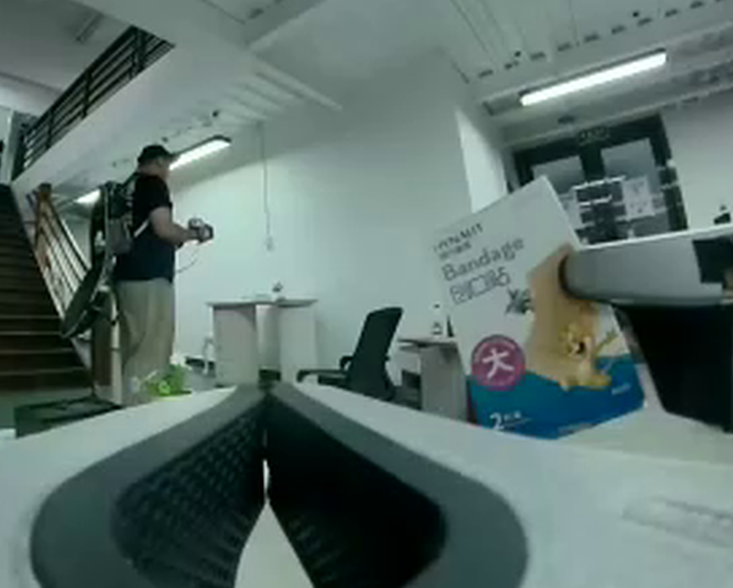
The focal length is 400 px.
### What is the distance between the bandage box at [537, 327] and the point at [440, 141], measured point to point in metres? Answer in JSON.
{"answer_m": 3.03}

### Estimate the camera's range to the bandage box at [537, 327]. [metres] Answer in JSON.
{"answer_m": 0.22}

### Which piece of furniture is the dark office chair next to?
The dark office chair is next to a desk.

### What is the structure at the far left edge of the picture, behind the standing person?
A staircase with a railing

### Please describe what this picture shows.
The picture shows a bright indoor space viewed past dark gripper fingers, with a bandage box on the right, an office chair and desks in the middle, and a person in a cap standing near a staircase on the left.

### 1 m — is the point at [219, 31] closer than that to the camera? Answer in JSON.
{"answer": false}

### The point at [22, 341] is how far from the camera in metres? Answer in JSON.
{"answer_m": 2.93}

